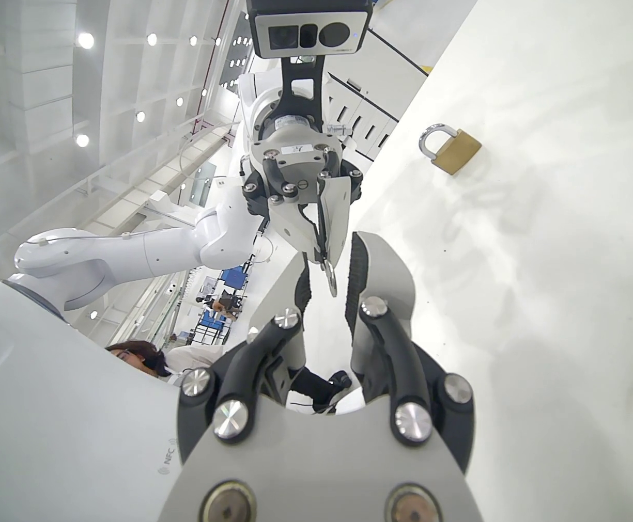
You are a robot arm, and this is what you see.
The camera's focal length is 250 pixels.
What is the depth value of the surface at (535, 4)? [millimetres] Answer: 244 mm
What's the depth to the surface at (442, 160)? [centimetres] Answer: 27.9 cm
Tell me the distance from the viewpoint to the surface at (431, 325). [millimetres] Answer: 239 mm
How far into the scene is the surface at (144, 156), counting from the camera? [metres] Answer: 4.790 m
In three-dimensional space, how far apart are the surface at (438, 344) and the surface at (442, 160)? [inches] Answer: 8.0 in
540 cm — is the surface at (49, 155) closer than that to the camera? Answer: yes
